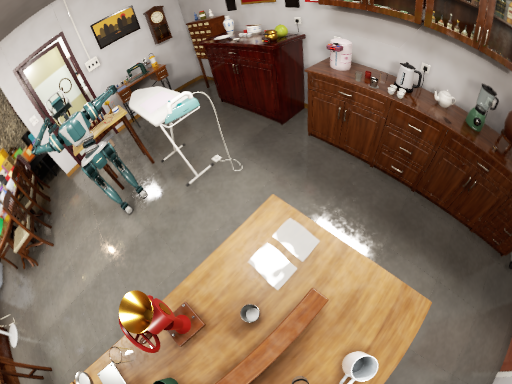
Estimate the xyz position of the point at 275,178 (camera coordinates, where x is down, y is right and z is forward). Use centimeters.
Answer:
(-12.9, 18.7, 203.1)

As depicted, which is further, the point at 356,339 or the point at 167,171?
the point at 167,171

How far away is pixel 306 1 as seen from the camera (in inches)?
59.41

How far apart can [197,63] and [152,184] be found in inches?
112.83

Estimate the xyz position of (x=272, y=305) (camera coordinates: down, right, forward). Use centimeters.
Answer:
(39.5, 5.7, 66.8)

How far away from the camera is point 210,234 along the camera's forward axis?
69.91 inches

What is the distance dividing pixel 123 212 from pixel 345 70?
271.2 centimetres

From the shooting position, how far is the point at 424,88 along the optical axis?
4.430 feet

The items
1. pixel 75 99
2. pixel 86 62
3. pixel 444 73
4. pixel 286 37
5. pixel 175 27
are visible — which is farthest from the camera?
pixel 175 27

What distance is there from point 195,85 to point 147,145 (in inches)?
69.93

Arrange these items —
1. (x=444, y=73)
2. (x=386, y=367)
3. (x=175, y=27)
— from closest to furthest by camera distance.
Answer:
(x=386, y=367) → (x=444, y=73) → (x=175, y=27)

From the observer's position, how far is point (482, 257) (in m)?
1.119

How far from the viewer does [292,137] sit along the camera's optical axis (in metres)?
2.349

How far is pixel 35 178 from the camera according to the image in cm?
238.9

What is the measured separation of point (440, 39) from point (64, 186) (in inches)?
207.02

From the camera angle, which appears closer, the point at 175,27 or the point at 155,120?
the point at 155,120

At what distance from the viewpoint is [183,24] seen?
292.3 centimetres

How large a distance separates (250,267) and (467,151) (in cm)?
171.1

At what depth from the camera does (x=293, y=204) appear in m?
1.831

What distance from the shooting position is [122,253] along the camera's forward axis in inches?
69.58

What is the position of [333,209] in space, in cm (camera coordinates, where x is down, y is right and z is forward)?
(15.0, 66.4, 173.9)

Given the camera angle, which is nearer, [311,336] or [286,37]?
[311,336]

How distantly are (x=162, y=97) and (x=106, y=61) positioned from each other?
2.165 meters
